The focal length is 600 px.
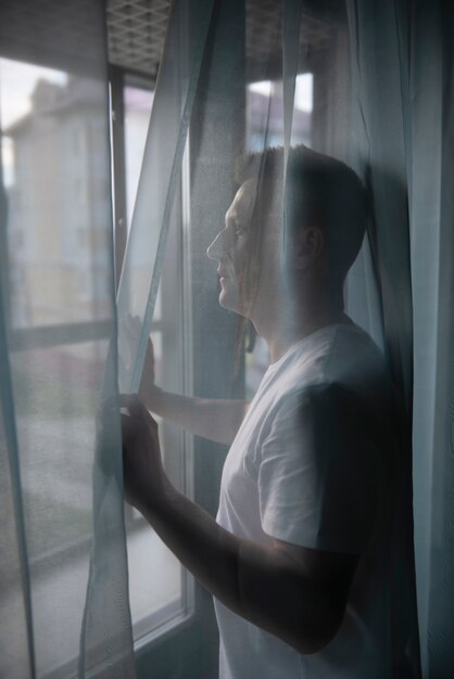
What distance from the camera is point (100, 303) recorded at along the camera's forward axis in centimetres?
54

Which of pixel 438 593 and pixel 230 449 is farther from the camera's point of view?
pixel 438 593

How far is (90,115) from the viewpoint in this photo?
1.72 feet

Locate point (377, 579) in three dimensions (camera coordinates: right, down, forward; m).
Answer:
(0.19, 0.31, 0.76)

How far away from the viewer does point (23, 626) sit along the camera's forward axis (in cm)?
56

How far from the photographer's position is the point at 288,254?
2.30 feet

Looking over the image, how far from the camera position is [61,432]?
0.55 meters

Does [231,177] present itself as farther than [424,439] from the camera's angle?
No

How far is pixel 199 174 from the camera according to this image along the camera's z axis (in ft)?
2.19

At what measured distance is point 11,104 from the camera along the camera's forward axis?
49 centimetres

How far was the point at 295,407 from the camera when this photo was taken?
0.66 m

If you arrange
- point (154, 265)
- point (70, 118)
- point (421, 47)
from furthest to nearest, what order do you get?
point (421, 47), point (154, 265), point (70, 118)

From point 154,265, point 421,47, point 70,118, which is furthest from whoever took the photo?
point 421,47

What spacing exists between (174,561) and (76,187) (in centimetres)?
44

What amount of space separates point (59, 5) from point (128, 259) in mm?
234

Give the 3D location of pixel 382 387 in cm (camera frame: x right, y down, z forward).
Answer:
(20, 6, 75)

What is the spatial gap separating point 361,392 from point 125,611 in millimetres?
350

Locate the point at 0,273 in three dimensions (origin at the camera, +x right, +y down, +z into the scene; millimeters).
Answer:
(-190, -55, 499)

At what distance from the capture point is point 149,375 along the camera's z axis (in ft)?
2.15

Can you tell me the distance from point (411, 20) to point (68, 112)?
0.66 m

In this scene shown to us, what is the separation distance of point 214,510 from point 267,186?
0.40m

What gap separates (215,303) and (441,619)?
2.39ft
